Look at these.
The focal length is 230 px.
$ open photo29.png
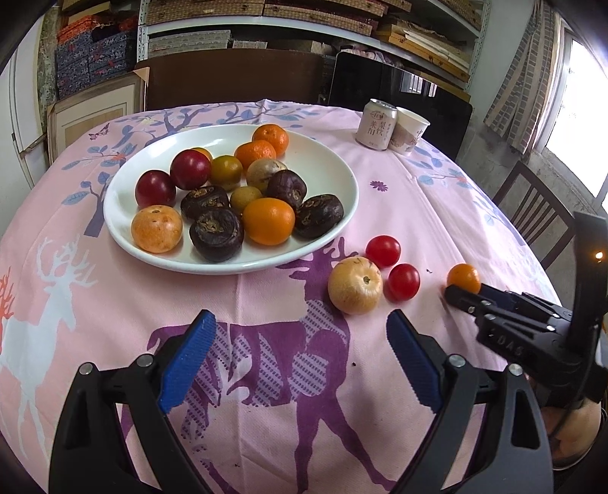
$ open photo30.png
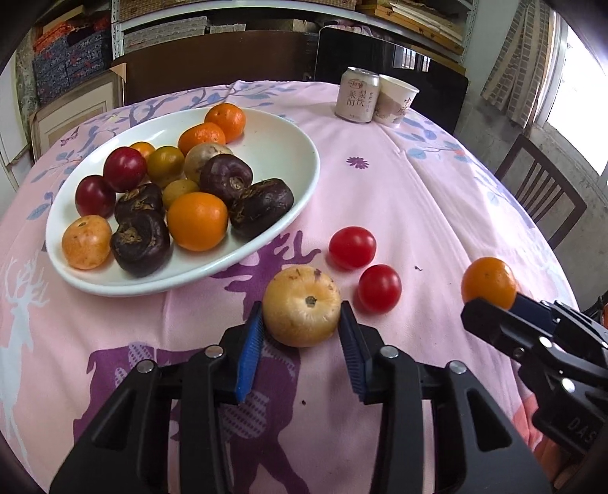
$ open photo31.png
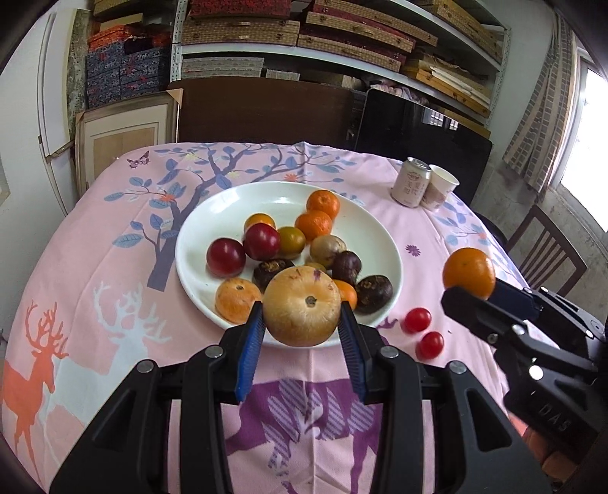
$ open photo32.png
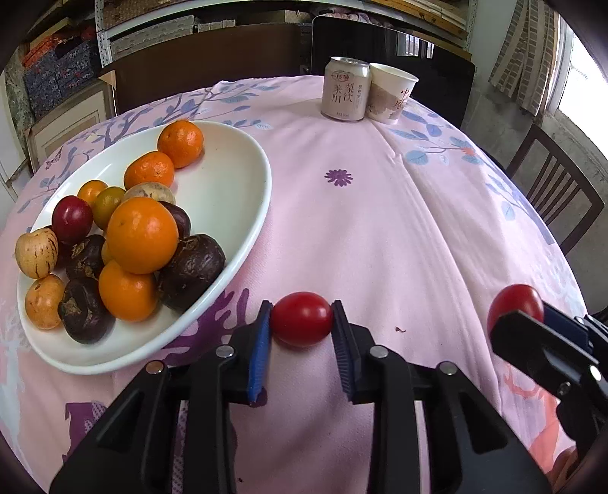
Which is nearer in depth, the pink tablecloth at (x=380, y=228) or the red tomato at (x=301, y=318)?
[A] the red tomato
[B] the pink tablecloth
[A]
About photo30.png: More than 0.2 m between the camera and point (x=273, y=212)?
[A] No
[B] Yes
[A]
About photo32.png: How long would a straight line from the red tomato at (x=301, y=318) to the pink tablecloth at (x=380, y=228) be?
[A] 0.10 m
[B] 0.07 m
[A]
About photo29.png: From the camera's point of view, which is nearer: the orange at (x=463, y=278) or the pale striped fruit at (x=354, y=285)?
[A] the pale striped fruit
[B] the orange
[A]
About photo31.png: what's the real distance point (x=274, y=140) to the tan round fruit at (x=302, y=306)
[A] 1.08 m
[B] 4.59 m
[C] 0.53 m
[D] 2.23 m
[A]
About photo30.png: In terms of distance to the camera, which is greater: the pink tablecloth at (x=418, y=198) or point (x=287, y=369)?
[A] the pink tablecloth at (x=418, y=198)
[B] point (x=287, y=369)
[A]
